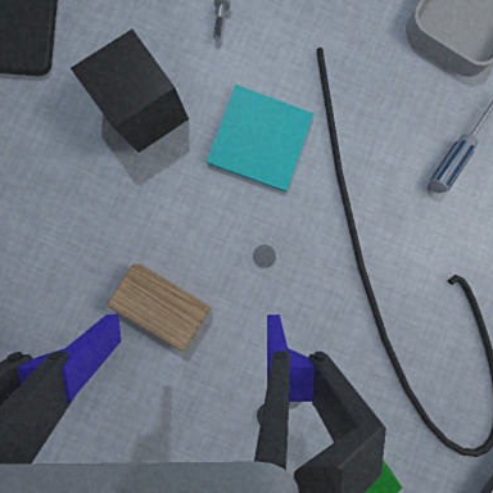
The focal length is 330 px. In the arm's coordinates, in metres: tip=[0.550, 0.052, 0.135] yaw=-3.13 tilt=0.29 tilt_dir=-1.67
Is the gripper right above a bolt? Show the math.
Bolt: at (221, 10)
Spot straight below the gripper: (217, 303)
Offset right in the picture ≈ 0.002 m
Offset up in the picture ≈ 0.247 m
Picture right, in the arm's axes = (cos(yaw), sin(yaw)) = (cos(-3.13), sin(-3.13)) = (-1.000, -0.012)
Picture up, in the arm's axes = (-sin(yaw), cos(yaw)) = (0.012, -1.000)
Move = offset right × picture right + offset up × picture up = 0.002 × (-1.000, -0.012) + 0.247 × (0.012, -1.000) = (0.001, -0.247) m
Goal = tip + move = (0.550, 0.052) + (0.001, -0.247) = (0.551, -0.195) m
Length of the move = √(0.001² + (-0.247)²) = 0.247 m
Lined up (within 0.02 m)? 0.247 ≥ 0.02, so no
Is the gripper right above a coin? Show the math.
Coin: at (263, 256)
Spot straight below the gripper: (217, 303)
Offset right in the picture ≈ 0.039 m
Offset up in the picture ≈ 0.040 m
Picture right, in the arm's axes = (cos(yaw), sin(yaw)) = (cos(-3.13), sin(-3.13)) = (-1.000, -0.012)
Picture up, in the arm's axes = (-sin(yaw), cos(yaw)) = (0.012, -1.000)
Move = offset right × picture right + offset up × picture up = 0.039 × (-1.000, -0.012) + 0.040 × (0.012, -1.000) = (-0.039, -0.040) m
Goal = tip + move = (0.550, 0.052) + (-0.039, -0.040) = (0.511, 0.012) m
Length of the move = √((-0.039)² + (-0.040)²) = 0.056 m
Lined up (within 0.02 m)? 0.056 ≥ 0.02, so no
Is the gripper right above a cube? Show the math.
Cube: at (131, 91)
Spot straight below the gripper: (217, 303)
Offset right in the picture ≈ -0.055 m
Offset up in the picture ≈ 0.153 m
Picture right, in the arm's axes = (cos(yaw), sin(yaw)) = (cos(-3.13), sin(-3.13)) = (-1.000, -0.012)
Picture up, in the arm's axes = (-sin(yaw), cos(yaw)) = (0.012, -1.000)
Move = offset right × picture right + offset up × picture up = -0.055 × (-1.000, -0.012) + 0.153 × (0.012, -1.000) = (0.057, -0.152) m
Goal = tip + move = (0.550, 0.052) + (0.057, -0.152) = (0.607, -0.100) m
Length of the move = √(0.057² + (-0.152)²) = 0.162 m
Lined up (within 0.02 m)? 0.162 ≥ 0.02, so no
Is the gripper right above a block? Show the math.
Block: at (158, 306)
Spot straight below the gripper: (217, 303)
Offset right in the picture ≈ -0.042 m
Offset up in the picture ≈ 0.000 m
Picture right, in the arm's axes = (cos(yaw), sin(yaw)) = (cos(-3.13), sin(-3.13)) = (-1.000, -0.012)
Picture up, in the arm's axes = (-sin(yaw), cos(yaw)) = (0.012, -1.000)
Move = offset right × picture right + offset up × picture up = -0.042 × (-1.000, -0.012) + 0.000 × (0.012, -1.000) = (0.042, 0.001) m
Goal = tip + move = (0.550, 0.052) + (0.042, 0.001) = (0.592, 0.053) m
Length of the move = √(0.042² + 0.001²) = 0.042 m
Lined up (within 0.02 m)? 0.042 ≥ 0.02, so no
